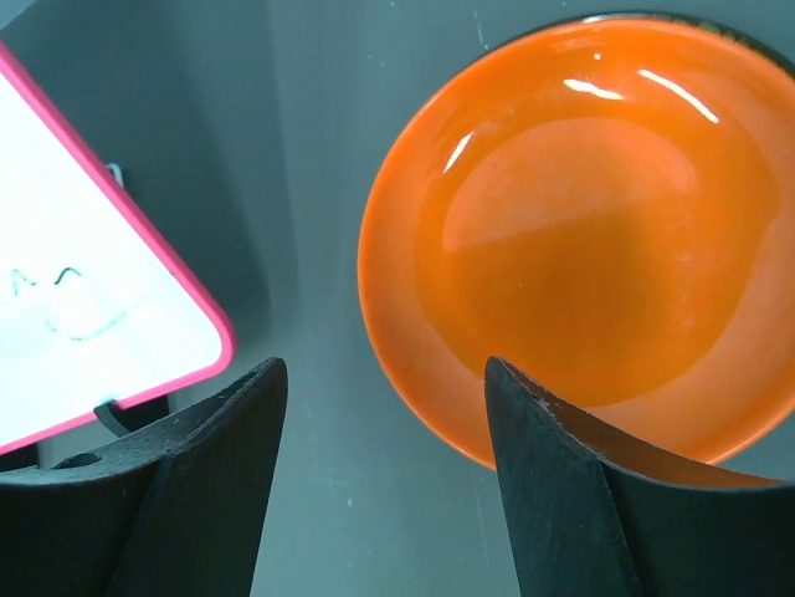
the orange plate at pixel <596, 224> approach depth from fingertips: 51 millimeters
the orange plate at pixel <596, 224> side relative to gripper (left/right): right
